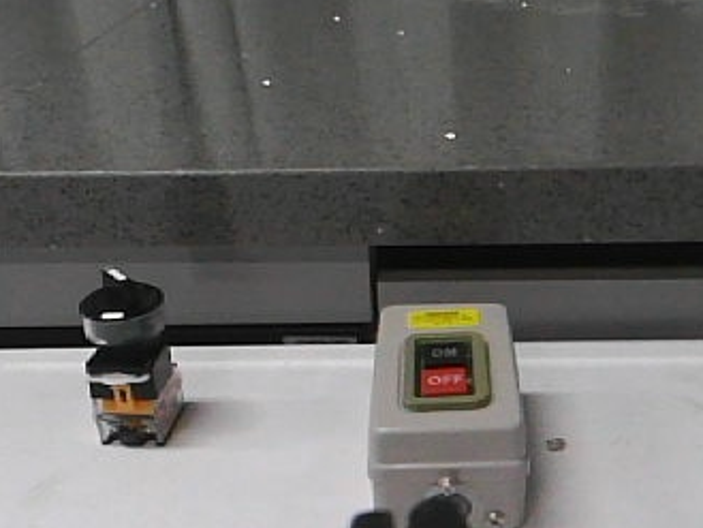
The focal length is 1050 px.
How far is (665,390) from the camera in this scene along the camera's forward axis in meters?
0.48

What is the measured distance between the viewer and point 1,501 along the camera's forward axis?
1.422ft

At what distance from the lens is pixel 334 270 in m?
0.53

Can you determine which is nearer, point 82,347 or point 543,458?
point 543,458

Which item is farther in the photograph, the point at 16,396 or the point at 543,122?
the point at 543,122

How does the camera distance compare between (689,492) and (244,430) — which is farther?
(244,430)

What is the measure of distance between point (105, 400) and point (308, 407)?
9.1 cm

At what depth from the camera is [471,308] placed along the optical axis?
45.3cm

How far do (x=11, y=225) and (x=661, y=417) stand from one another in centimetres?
31.8

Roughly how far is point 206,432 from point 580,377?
6.94 inches

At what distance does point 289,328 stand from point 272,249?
4.8cm

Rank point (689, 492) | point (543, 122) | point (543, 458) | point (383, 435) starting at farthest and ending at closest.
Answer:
point (543, 122), point (543, 458), point (689, 492), point (383, 435)

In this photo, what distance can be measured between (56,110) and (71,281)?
0.402 ft

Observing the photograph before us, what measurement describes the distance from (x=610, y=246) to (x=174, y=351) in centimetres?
22.6

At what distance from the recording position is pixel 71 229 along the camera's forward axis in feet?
1.70

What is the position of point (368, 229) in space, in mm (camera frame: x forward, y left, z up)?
(503, -8, 16)

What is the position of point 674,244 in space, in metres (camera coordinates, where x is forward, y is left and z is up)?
(0.510, -0.158, 0.009)

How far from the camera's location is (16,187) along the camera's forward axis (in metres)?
0.51

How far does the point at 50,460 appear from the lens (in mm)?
457

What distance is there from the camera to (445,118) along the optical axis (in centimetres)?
56.5

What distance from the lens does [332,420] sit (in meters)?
0.47

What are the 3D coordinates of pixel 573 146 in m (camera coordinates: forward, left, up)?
(0.508, -0.108, 0.057)

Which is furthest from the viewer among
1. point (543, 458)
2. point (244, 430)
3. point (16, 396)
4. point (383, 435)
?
point (16, 396)
